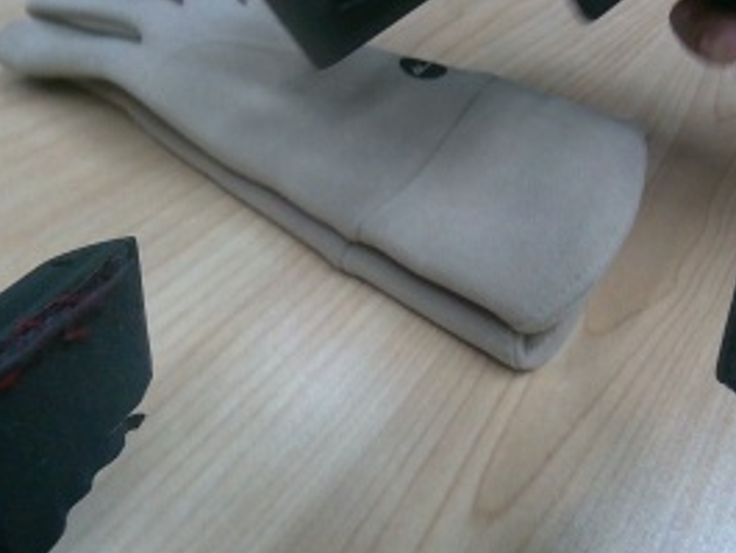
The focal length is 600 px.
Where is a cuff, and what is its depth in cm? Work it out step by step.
Location: (512, 204)
Opposite edges: (436, 152), (615, 252)
Apparent size = √((615 − 436)² + (252 − 152)²) = 205 px
Actual size ≈ 5.6 cm
Depth = focal length × actual size ÷ apparent size = 600 × 5.6 ÷ 205 = 16.4 cm
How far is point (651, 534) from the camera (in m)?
0.121
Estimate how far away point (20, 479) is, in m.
0.061
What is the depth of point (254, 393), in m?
0.143
